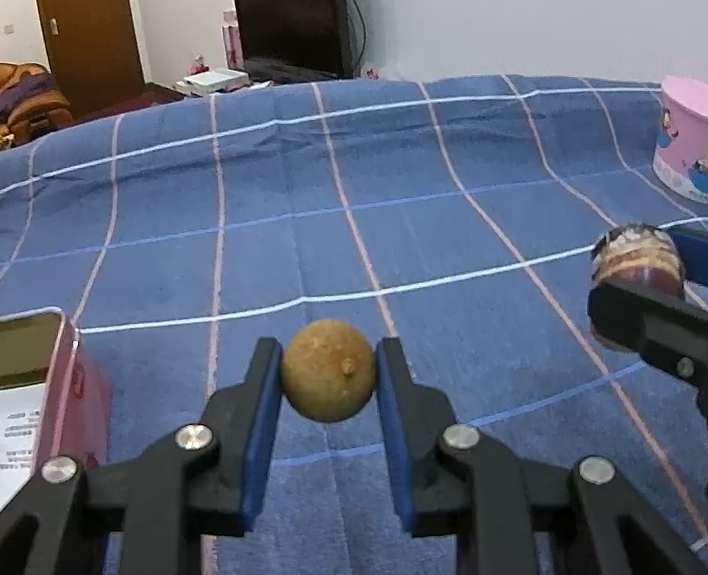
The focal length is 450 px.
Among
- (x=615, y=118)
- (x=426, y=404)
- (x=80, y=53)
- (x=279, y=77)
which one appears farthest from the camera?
(x=80, y=53)

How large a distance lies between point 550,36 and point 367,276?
109.1 cm

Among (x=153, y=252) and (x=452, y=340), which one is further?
(x=153, y=252)

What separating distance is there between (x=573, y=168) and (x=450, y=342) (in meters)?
0.234

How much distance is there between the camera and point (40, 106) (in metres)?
2.361

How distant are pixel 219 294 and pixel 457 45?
128.9cm

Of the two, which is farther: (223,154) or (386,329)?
(223,154)

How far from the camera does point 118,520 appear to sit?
0.217 feet

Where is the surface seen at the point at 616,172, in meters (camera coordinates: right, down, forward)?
(0.236, -0.096, 0.342)

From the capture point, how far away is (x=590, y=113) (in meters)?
0.354

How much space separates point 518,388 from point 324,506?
9.7cm

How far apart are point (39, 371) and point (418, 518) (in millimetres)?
201

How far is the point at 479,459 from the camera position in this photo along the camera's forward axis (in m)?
0.076

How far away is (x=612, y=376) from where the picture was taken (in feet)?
0.602

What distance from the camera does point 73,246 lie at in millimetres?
290

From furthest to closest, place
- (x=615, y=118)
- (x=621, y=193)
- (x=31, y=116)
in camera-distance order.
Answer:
1. (x=31, y=116)
2. (x=615, y=118)
3. (x=621, y=193)

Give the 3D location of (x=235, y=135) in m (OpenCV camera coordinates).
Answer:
(-0.093, -0.119, 0.330)

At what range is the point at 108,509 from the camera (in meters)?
0.065

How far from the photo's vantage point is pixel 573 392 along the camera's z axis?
0.181 metres

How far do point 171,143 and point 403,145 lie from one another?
0.188 m

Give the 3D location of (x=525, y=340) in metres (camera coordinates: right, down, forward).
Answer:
(0.084, 0.027, 0.208)

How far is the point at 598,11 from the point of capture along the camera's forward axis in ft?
2.702

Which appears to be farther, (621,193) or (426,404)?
(621,193)
